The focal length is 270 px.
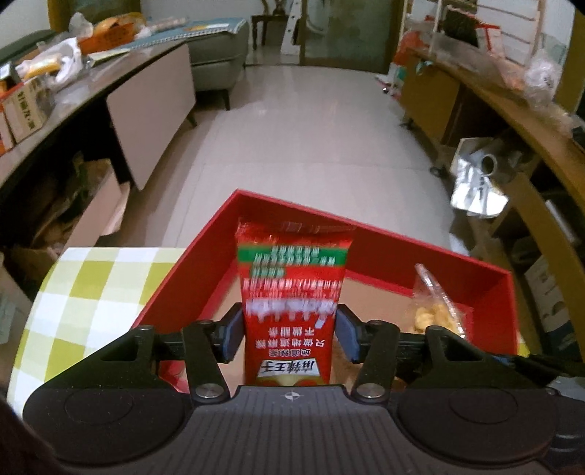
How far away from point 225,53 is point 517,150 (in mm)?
1117

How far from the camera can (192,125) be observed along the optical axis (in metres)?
1.037

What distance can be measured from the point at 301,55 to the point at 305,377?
220.7 centimetres

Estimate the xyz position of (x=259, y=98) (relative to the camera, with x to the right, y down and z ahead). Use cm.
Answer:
(-16.5, -75.7, 124.4)

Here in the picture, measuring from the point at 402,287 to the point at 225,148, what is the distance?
841 millimetres

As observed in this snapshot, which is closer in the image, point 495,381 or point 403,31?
point 495,381

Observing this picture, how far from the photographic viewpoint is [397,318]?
0.245 m

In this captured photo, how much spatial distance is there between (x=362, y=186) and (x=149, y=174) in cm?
61.8

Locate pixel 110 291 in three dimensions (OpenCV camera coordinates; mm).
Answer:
(-201, 49, 252)

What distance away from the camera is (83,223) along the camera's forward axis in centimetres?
40.8

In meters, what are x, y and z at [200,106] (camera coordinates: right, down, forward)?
(-0.459, -0.702, 1.181)

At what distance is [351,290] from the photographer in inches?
10.42

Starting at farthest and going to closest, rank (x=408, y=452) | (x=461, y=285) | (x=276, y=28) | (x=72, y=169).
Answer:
(x=276, y=28) > (x=72, y=169) > (x=461, y=285) > (x=408, y=452)

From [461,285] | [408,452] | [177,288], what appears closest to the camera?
[408,452]

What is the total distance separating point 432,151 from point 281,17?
2310 millimetres

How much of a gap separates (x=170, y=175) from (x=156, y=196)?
10.7 centimetres

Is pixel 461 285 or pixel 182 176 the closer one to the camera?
pixel 461 285

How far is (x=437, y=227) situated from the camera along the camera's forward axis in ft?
2.309

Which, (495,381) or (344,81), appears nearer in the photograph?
(495,381)

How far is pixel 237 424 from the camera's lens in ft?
0.158

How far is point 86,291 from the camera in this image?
0.249 m

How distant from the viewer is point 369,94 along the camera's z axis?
1382mm

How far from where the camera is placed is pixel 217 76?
37.83 inches
